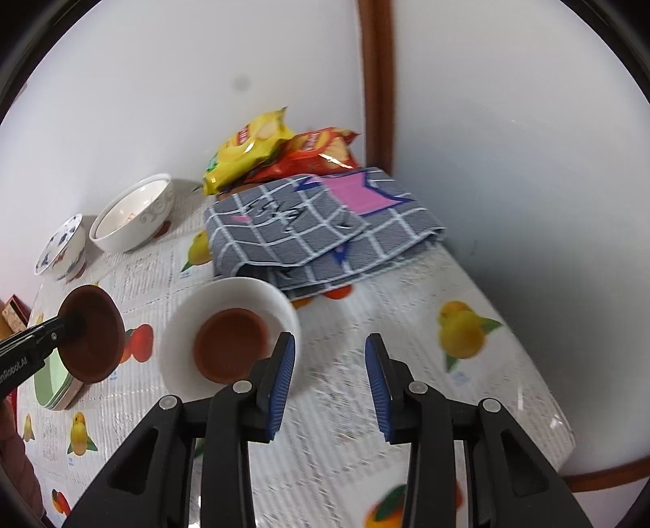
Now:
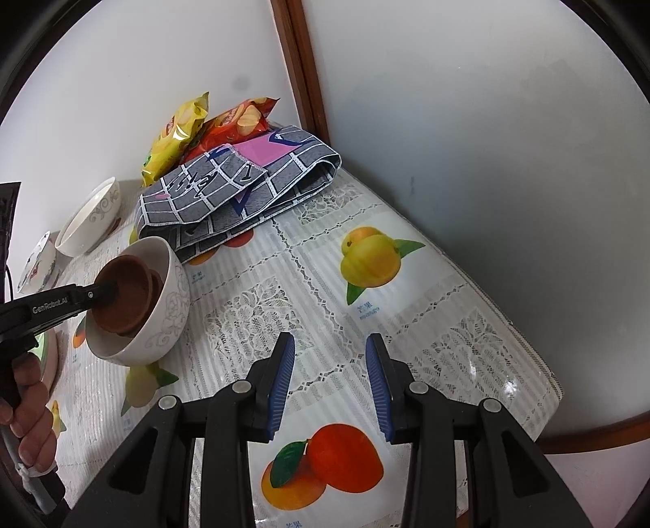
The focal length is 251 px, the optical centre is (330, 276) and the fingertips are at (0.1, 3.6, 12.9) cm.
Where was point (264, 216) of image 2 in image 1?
[365, 273]
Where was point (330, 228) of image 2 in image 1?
[427, 296]
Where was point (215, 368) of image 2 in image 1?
[324, 424]
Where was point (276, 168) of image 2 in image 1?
[377, 222]
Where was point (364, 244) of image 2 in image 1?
[457, 318]
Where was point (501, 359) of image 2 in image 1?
[542, 419]
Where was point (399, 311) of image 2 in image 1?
[483, 382]
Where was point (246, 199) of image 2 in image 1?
[346, 249]
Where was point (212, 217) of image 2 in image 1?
[312, 263]
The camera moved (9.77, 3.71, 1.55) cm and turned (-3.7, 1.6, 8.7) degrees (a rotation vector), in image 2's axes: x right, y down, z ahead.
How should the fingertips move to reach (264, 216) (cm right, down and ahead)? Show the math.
Same point in image 1: (365, 273)
Lens distortion: small
Corrected for the turn = (365, 273) rotated by (3.7, -1.6, -8.7) degrees = (356, 252)
Parallax in x = 356 - 264 = 92 px
Pixels from centre = 356 - 330 = 26 px
Depth = (focal length · move right - pixels from centre · move ahead) / parallax = (251 · 9.77 - 26 · 1.55) / 92 = (2452.27 - 40.3) / 92 = 2411.97 / 92 = 26.2 cm
Right of the camera ≈ -7.2 cm
Down from the camera ≈ -6.6 cm
From the fingertips = (right, down, depth) - fingertips = (-7.2, -6.6, 26.2) - (0.1, 3.6, 12.9) = (-7.3, -10.2, 13.3) cm
Between the fingers? no
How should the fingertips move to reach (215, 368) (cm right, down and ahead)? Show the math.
Same point in image 1: (324, 424)
Lens distortion: too large to triangulate
Depth by eye ≈ 17.3 cm
Right of the camera ≈ -9.0 cm
Down from the camera ≈ 7.2 cm
From the fingertips = (right, down, depth) - fingertips = (-9.0, 7.2, 17.3) - (0.1, 3.6, 12.9) = (-9.1, 3.6, 4.4) cm
Between the fingers? no
